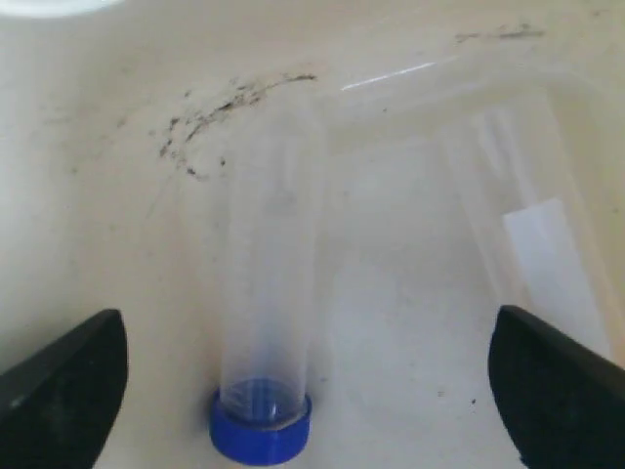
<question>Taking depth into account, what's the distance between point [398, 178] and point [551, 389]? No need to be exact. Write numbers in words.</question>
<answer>Eight centimetres</answer>
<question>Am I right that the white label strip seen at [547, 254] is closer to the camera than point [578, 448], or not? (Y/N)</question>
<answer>N</answer>
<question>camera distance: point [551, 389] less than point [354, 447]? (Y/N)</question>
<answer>Y</answer>
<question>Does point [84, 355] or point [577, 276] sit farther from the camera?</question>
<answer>Point [577, 276]</answer>
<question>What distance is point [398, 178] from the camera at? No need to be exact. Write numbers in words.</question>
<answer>Fifteen centimetres</answer>
